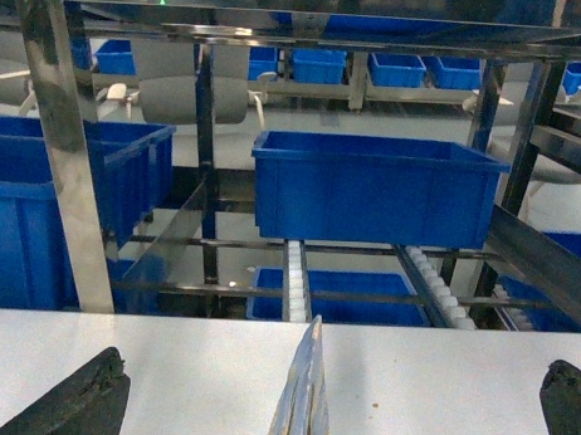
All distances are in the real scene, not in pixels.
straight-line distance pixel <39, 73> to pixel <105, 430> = 0.41 m
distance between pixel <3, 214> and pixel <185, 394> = 0.31 m
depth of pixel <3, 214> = 0.57 m
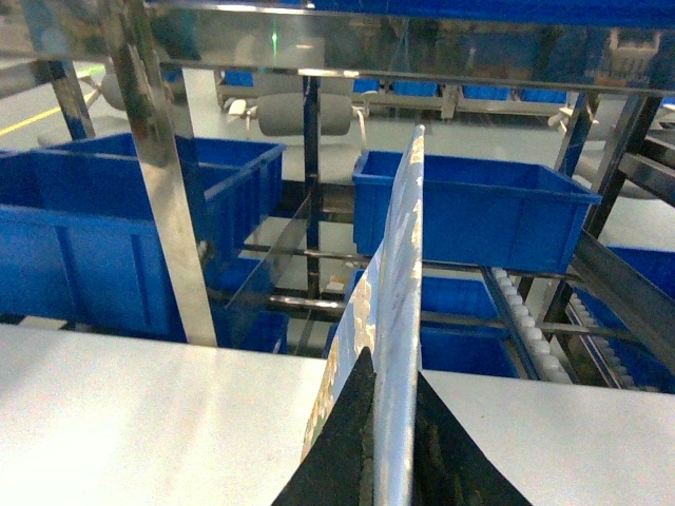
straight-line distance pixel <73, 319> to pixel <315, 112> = 0.69 m
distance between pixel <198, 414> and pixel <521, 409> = 0.33 m
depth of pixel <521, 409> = 0.43 m
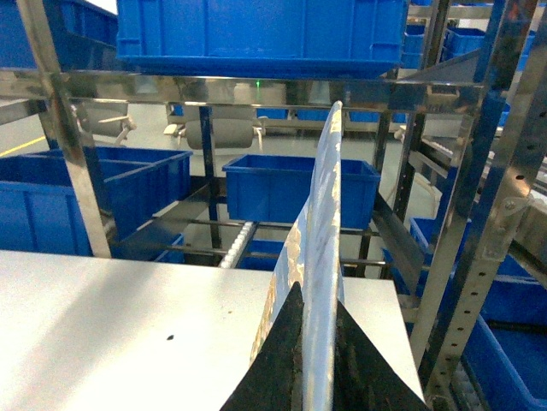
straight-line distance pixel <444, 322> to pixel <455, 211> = 0.27 m
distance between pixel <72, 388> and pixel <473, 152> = 0.64 m
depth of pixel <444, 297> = 0.70 m
